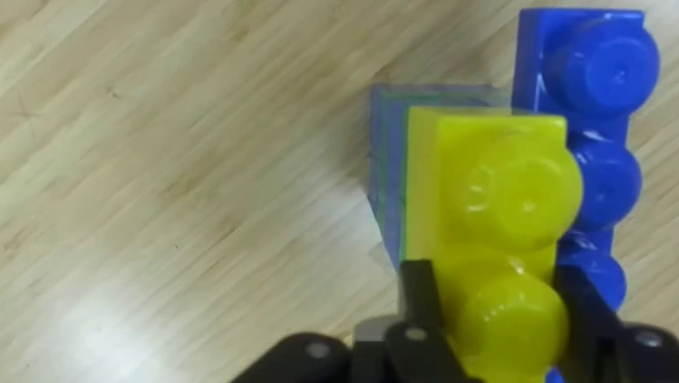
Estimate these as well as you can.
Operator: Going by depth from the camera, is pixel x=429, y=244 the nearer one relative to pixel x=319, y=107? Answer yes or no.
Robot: yes
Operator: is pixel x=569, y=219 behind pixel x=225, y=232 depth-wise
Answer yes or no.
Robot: no
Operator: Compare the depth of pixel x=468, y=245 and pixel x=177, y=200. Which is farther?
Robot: pixel x=177, y=200
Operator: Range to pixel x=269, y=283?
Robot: 36.2 cm
